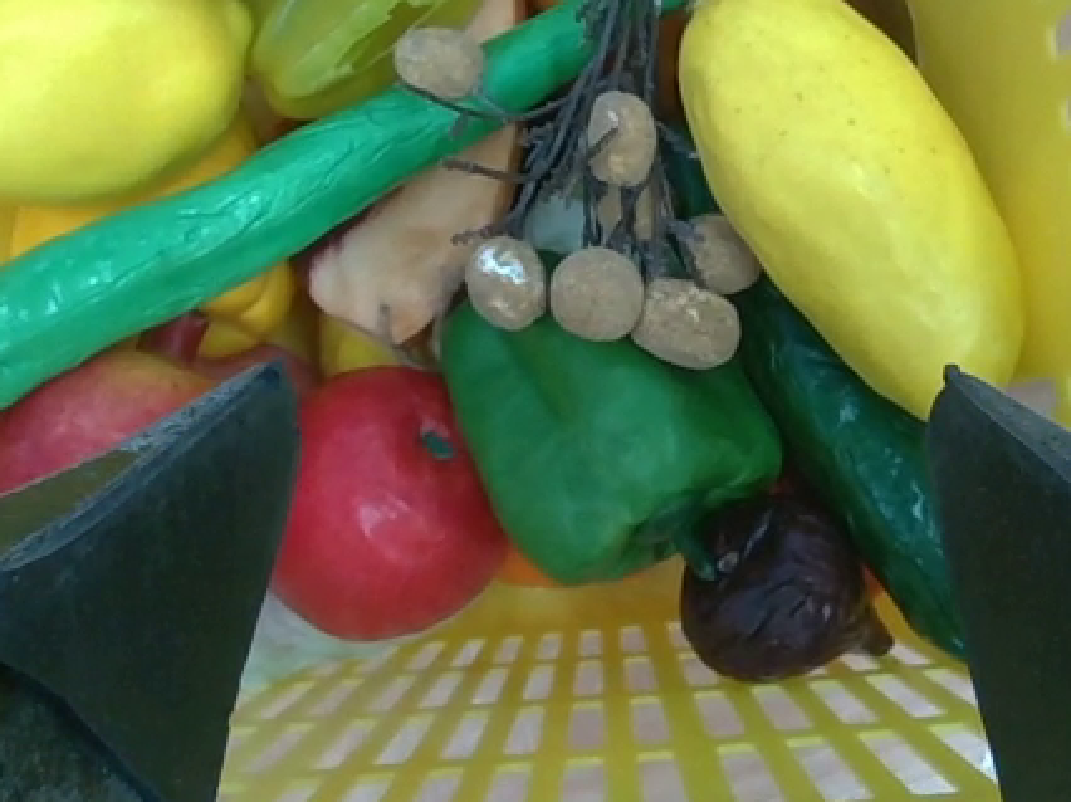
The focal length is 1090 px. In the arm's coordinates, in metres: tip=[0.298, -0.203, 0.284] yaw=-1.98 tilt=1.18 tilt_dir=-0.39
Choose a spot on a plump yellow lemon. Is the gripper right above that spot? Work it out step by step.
Plump yellow lemon: pixel (59, 74)
Going straight down, the gripper lands at: (624, 480)
Error right in the image ≈ -0.132 m
Error up in the image ≈ 0.086 m
Image right, in the arm's axes = (cos(yaw), sin(yaw)) = (cos(-1.98), sin(-1.98)) = (-0.398, -0.917)
Image up, in the arm's axes = (-sin(yaw), cos(yaw)) = (0.917, -0.398)
Move = error right × image right + error up × image up = -0.132 × (-0.398, -0.917) + 0.086 × (0.917, -0.398) = (0.131, 0.087) m
Target = tip + move = (0.298, -0.203) + (0.131, 0.087) = (0.429, -0.116) m
Distance to move = √(0.131² + 0.087²) = 0.157 m
Lined up (within 0.02 m)? 0.157 ≥ 0.02, so no
